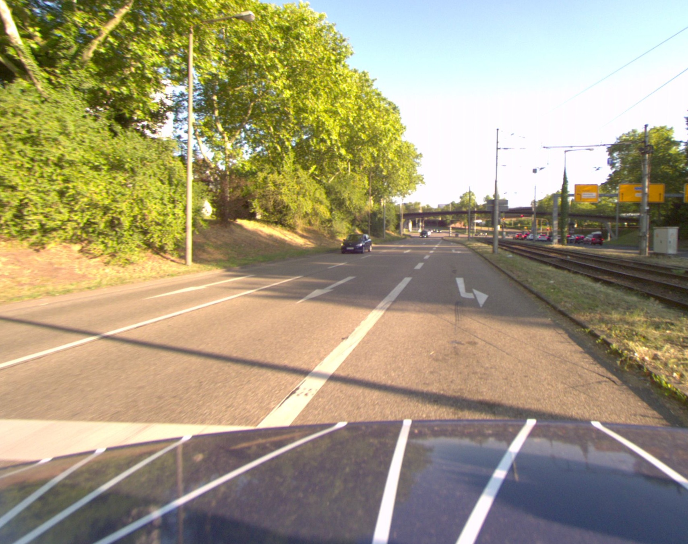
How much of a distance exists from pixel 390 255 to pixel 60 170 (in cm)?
1691

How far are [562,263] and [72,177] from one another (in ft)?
69.1

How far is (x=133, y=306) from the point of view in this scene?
968 cm

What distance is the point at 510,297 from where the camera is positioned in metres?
8.94

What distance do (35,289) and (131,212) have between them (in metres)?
3.91

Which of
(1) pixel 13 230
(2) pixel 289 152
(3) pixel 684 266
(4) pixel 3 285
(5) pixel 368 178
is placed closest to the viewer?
(4) pixel 3 285

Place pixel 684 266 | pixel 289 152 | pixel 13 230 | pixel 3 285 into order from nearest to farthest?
1. pixel 3 285
2. pixel 13 230
3. pixel 684 266
4. pixel 289 152

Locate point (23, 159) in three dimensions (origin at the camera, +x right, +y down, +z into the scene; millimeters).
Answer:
(-9581, -3529, 12943)

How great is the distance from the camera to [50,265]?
13.6 m

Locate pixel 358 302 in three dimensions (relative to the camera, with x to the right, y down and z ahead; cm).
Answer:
(48, 71, 919)

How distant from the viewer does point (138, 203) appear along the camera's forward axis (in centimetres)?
1435

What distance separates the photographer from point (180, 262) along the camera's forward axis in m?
17.4

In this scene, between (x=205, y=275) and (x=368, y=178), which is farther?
(x=368, y=178)

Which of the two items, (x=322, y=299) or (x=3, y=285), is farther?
(x=3, y=285)

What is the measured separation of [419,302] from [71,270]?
454 inches

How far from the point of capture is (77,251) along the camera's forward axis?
584 inches

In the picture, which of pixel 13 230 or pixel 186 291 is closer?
pixel 186 291

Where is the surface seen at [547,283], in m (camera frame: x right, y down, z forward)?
(6.07, 0.37, 10.02)

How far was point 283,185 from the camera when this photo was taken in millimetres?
32851

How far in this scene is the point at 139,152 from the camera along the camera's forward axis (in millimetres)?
15786

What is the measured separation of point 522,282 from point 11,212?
52.4ft

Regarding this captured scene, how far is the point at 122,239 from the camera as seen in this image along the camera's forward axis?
14809 millimetres

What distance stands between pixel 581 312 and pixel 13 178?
15.9 m
